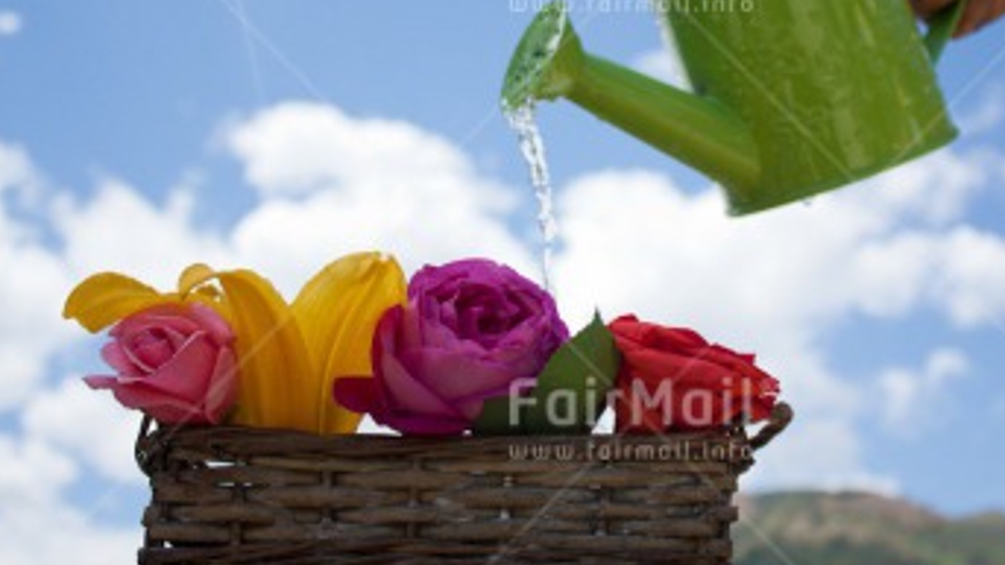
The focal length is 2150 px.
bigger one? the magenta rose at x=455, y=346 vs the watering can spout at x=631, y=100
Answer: the watering can spout
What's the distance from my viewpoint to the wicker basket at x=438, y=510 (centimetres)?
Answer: 92.4 cm
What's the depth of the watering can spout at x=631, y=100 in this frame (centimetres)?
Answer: 96.2 cm
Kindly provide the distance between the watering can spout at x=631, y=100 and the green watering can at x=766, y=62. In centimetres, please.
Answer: 6.3 cm
